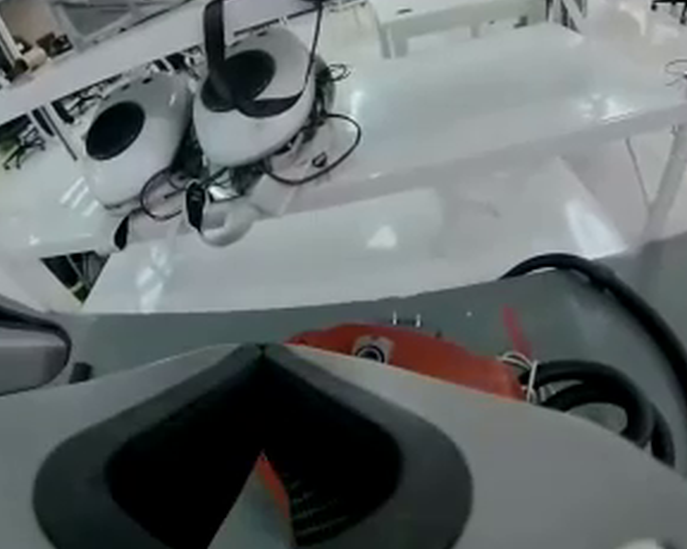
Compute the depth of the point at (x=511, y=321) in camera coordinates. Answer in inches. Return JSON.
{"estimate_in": 32.0}
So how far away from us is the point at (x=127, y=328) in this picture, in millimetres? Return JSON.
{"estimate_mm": 980}
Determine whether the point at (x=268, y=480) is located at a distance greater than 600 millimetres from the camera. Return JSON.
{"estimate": false}
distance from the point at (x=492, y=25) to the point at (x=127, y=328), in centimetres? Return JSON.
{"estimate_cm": 151.7}
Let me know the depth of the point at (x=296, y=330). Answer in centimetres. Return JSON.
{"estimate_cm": 91.4}
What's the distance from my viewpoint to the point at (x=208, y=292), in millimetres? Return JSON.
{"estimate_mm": 1186}
